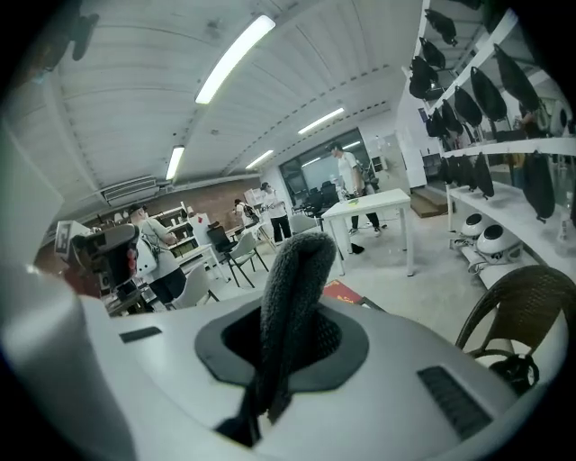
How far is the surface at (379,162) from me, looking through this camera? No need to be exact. It's 3.2 m away.
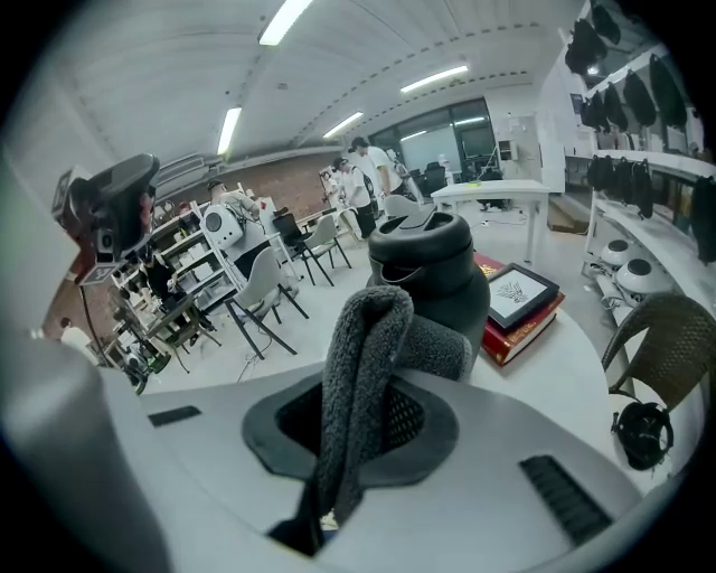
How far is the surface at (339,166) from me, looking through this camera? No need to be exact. It's 2.4 m away.
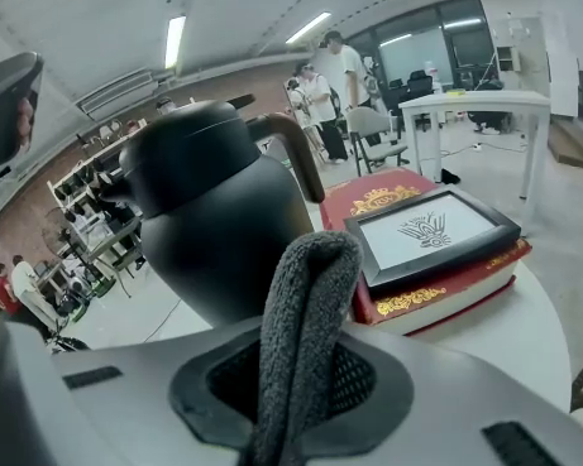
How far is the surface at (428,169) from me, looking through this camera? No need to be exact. It's 1.7 m away.
